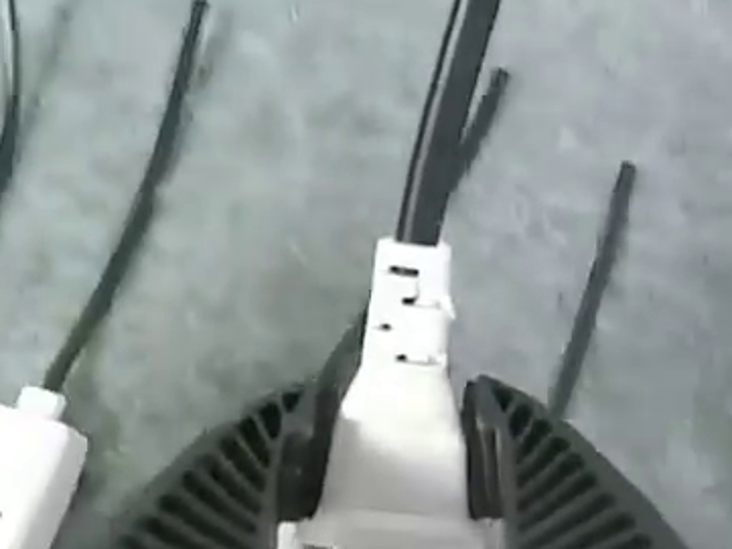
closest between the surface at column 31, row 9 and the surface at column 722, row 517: the surface at column 722, row 517
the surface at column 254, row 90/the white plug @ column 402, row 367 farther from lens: the surface at column 254, row 90
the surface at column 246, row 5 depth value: 317 mm
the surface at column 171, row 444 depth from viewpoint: 269 mm
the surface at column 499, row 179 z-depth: 283 mm
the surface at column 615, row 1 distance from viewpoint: 299 mm
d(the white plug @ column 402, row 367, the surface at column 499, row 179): 168 mm
